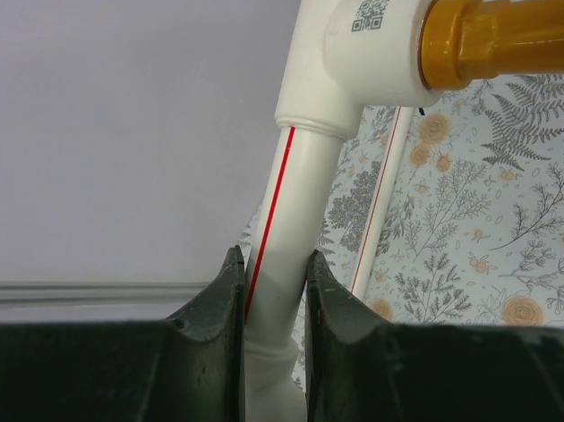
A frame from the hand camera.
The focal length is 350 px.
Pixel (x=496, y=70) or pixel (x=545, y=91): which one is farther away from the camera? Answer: Pixel (x=545, y=91)
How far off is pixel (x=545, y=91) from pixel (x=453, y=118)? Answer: 4.1 inches
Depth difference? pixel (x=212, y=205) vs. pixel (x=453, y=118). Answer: 8.2 inches
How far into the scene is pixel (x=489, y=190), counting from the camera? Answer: 17.0 inches
